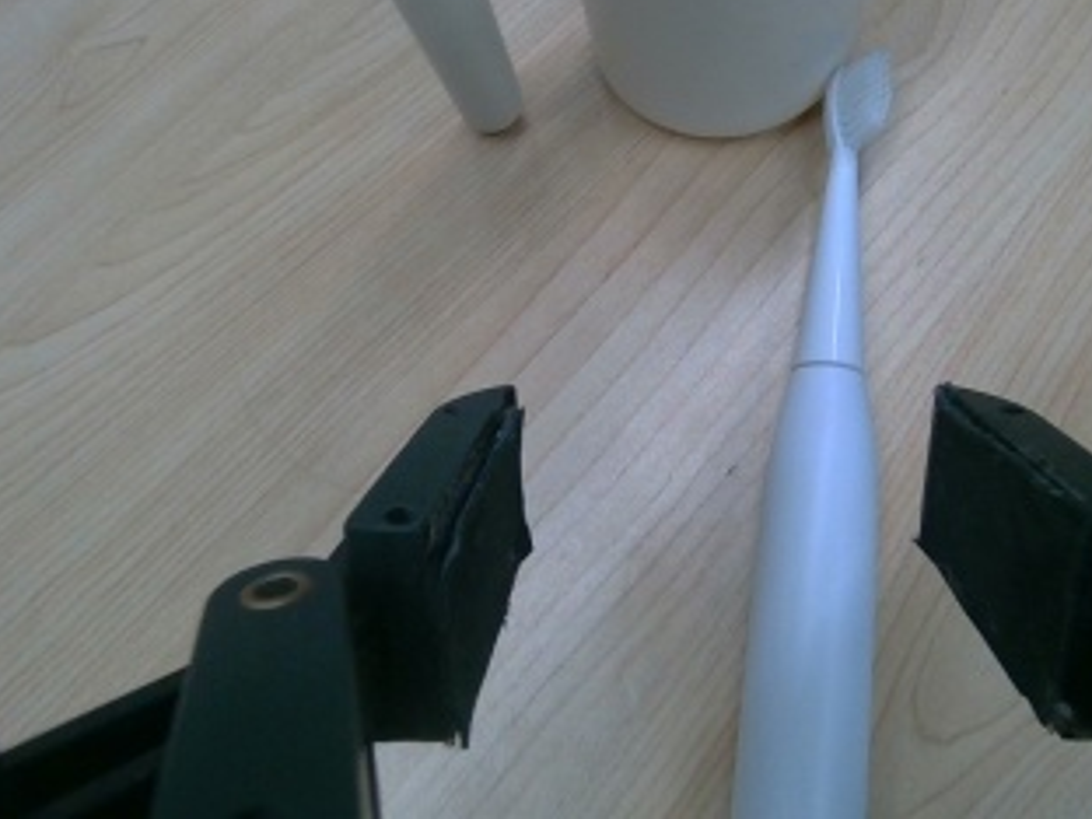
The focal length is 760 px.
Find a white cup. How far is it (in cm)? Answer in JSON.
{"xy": [722, 47], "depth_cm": 16.5}
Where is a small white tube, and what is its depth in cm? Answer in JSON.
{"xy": [463, 61], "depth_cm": 17.7}
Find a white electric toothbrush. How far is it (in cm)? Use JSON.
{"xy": [817, 505], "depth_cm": 15.2}
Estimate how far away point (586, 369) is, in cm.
18.6
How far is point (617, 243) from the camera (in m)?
0.195
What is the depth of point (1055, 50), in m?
0.202
